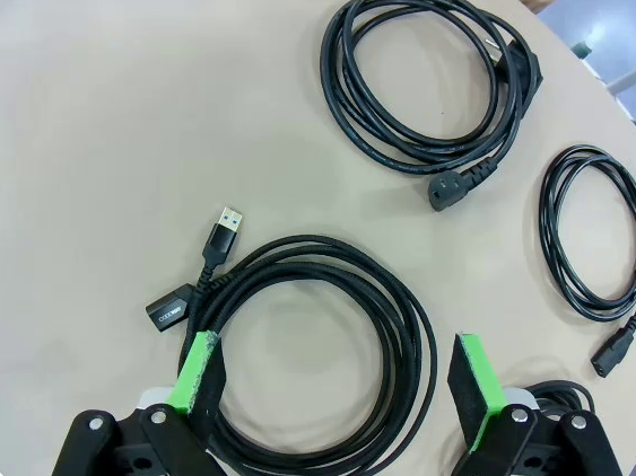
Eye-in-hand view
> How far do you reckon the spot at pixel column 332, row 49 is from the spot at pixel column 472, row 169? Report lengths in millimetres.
Around 128 mm.
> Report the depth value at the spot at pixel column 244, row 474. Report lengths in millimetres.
About 215 mm from the camera.
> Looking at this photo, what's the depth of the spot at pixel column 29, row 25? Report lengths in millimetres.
Estimated at 237 mm.
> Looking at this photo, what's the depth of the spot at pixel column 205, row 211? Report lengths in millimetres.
It's about 246 mm away.
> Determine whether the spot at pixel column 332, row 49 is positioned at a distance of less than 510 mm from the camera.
yes
